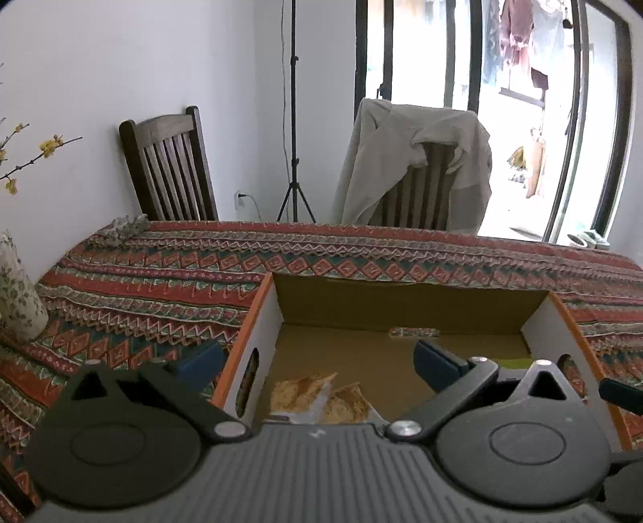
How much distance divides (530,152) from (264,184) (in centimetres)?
330.8

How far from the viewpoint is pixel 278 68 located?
142.1cm

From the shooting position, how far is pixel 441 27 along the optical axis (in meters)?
1.33

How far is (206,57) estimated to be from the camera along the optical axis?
913 mm

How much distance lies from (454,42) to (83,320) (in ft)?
7.08

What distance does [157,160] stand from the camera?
28.47 inches

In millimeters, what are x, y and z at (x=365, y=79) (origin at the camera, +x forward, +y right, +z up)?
(1532, 275, 1130)

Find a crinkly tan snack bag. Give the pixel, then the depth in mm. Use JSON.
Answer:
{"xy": [317, 398], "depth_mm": 233}

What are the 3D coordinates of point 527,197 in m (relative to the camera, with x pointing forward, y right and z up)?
(3.092, 2.666, 0.901)

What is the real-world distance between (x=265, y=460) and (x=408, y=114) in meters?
1.08

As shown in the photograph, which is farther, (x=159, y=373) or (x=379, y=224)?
(x=379, y=224)

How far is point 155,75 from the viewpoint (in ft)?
2.14

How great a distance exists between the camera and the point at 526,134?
2.79 metres

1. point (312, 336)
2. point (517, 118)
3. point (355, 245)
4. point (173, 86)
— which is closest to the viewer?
point (312, 336)

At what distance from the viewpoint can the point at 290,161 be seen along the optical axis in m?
1.67

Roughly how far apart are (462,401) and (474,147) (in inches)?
41.84

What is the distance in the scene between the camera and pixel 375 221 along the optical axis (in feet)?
3.68

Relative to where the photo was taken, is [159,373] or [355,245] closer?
[159,373]
